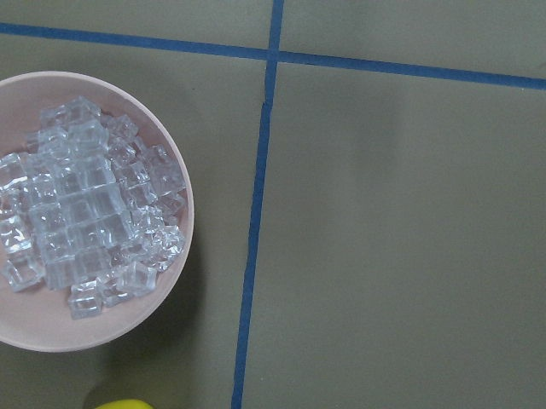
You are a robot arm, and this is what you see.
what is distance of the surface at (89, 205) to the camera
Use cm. 31.7 cm
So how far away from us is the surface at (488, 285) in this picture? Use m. 0.384 m
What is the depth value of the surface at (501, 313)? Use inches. 15.2 in
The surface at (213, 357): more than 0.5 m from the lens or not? no
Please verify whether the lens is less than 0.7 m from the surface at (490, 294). yes
